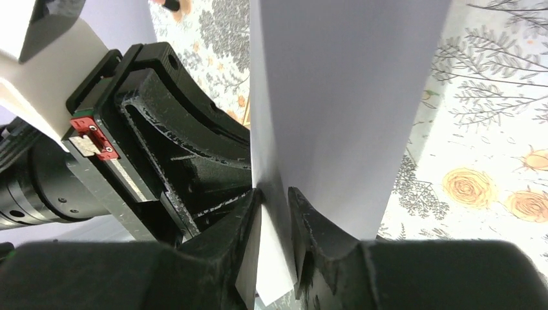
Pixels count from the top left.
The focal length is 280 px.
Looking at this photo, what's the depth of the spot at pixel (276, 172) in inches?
5.3 inches
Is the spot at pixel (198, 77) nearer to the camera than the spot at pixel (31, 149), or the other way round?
The spot at pixel (31, 149)
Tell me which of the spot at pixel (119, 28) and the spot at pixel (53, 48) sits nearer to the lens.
The spot at pixel (53, 48)
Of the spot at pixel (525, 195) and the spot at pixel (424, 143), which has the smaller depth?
The spot at pixel (525, 195)
